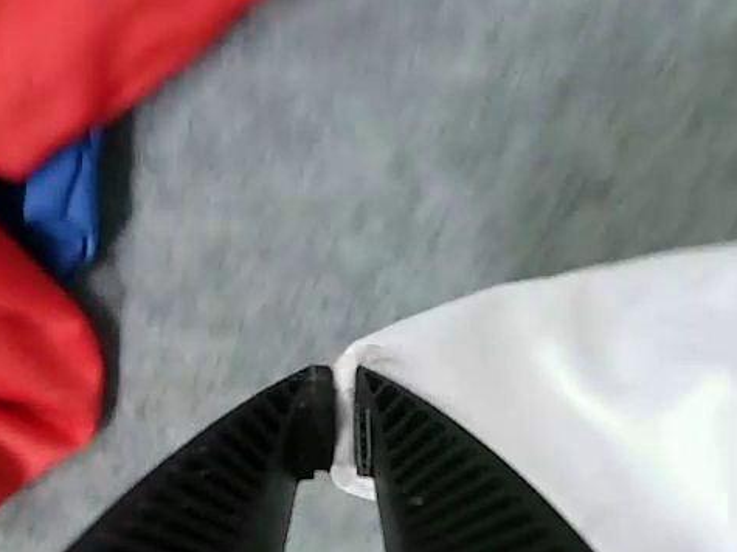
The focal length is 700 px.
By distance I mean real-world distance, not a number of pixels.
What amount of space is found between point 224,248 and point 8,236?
0.177ft

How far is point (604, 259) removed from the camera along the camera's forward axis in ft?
0.61

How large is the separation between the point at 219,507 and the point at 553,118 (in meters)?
0.13

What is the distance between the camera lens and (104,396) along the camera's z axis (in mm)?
209

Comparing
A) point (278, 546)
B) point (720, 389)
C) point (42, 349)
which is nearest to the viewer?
point (278, 546)

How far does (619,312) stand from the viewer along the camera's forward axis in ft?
0.54

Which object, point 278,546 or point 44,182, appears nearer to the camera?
point 278,546

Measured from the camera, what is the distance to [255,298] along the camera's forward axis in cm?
19.7

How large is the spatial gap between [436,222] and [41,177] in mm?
101

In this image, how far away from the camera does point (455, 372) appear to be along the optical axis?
162 millimetres

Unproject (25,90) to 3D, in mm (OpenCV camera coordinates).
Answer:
(-80, -43, 165)

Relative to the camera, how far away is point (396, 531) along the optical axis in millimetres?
93

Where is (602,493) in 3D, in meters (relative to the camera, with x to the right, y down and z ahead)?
(0.055, 0.051, 0.168)

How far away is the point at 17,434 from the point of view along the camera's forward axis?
19.8cm

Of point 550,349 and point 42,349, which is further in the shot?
point 42,349

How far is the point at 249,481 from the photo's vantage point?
0.330 feet

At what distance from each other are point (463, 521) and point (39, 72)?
0.14 metres

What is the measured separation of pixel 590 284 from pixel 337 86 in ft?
0.26

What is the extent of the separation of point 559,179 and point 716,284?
0.04m

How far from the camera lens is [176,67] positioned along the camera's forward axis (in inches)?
6.98

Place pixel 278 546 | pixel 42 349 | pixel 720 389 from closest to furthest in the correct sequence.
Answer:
pixel 278 546, pixel 720 389, pixel 42 349

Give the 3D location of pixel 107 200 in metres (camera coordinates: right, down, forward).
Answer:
(-0.072, -0.021, 0.195)
